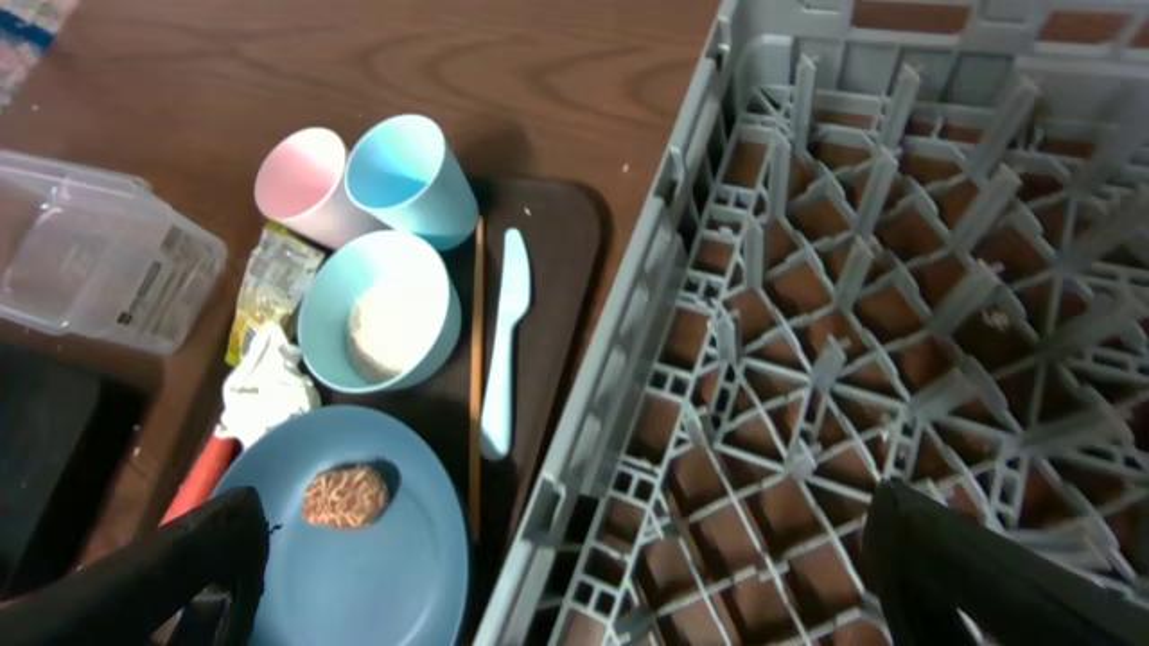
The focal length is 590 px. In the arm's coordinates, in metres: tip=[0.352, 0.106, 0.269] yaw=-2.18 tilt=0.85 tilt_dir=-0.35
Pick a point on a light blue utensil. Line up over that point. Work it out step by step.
Light blue utensil: pixel (499, 341)
Going straight down, the gripper lands at: (701, 550)
Gap right in the picture ~ -0.129 m
Gap up in the picture ~ 0.137 m
Picture right, in the arm's axes = (cos(yaw), sin(yaw)) = (cos(-2.18), sin(-2.18)) = (-0.572, -0.820)
Picture up, in the arm's axes = (-sin(yaw), cos(yaw)) = (0.820, -0.572)
Move = gap right * picture right + gap up * picture up = -0.129 * (-0.572, -0.820) + 0.137 * (0.820, -0.572) = (0.186, 0.027) m
Target = tip + move = (0.352, 0.106) + (0.186, 0.027) = (0.538, 0.133) m
Distance to move = sqrt(0.186**2 + 0.027**2) = 0.188 m
Lined up before moving (within 0.02 m)? 0.188 >= 0.02, so no
